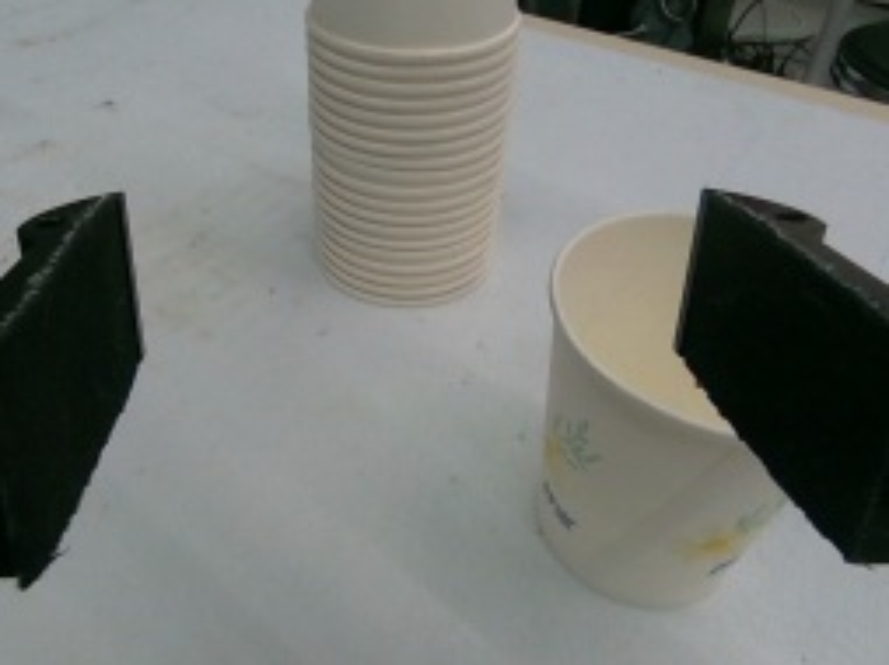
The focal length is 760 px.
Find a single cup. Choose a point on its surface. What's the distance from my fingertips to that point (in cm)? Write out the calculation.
Where the fingertips would meet: pixel (408, 338), depth ≈ 11.2 cm
Single cup: pixel (638, 439), depth ≈ 15.3 cm
Forward = object depth − fingertip depth = 15.3 − 11.2 = 4.1 cm
Right of the fingertips ≈ 5.0 cm
Down from the fingertips ≈ 2.4 cm
Distance = √(forward² + right² + down²) = √(4.1² + 5.0² + 2.4²) = 6.9 cm
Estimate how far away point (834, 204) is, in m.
0.337
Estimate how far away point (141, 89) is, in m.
0.438
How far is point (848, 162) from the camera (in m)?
0.365
